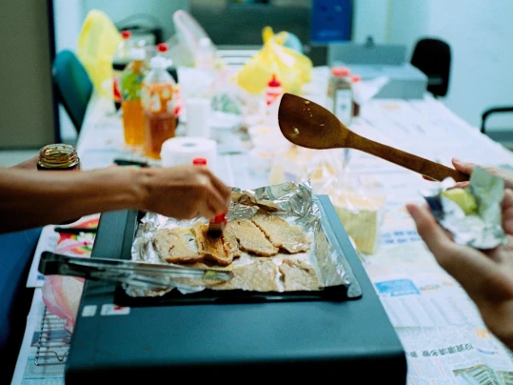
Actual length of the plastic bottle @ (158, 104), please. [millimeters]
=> ~255 millimeters
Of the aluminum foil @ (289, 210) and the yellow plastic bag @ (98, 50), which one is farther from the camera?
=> the yellow plastic bag
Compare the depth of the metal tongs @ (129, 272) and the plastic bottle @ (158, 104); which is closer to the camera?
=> the metal tongs
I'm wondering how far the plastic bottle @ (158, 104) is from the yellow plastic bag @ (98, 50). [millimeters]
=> ~738 millimeters
